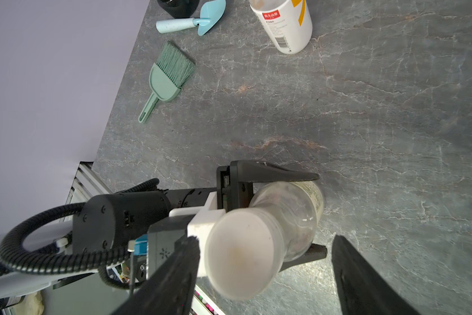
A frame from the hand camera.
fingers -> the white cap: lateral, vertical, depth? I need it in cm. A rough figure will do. left by 1, down by 0 and back by 0
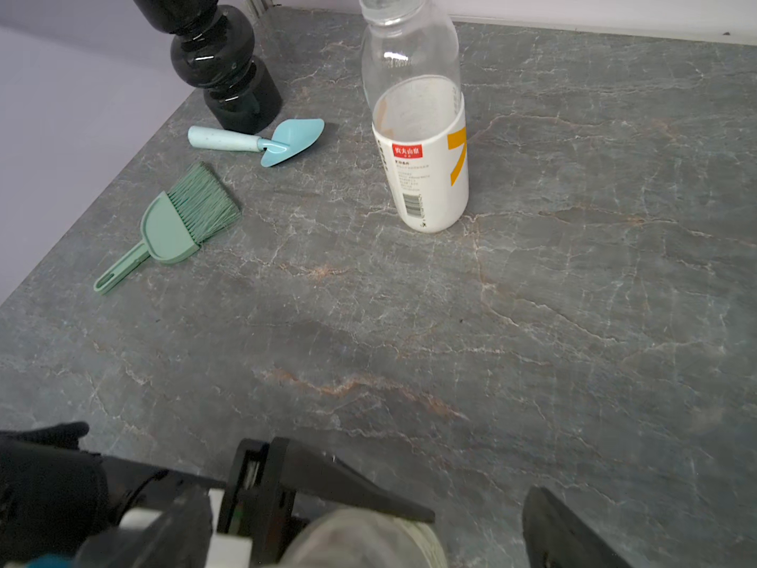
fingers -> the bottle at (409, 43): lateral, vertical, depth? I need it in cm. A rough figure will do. right by 2, up by 12 and forward by 19
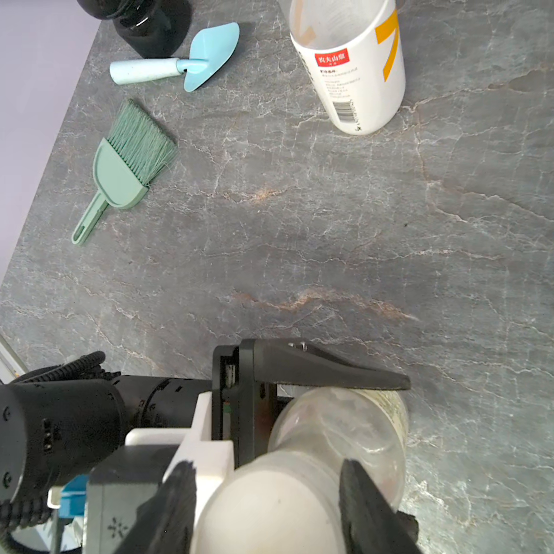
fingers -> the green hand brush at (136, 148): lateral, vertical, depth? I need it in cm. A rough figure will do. left by 17, up by 5 and forward by 40
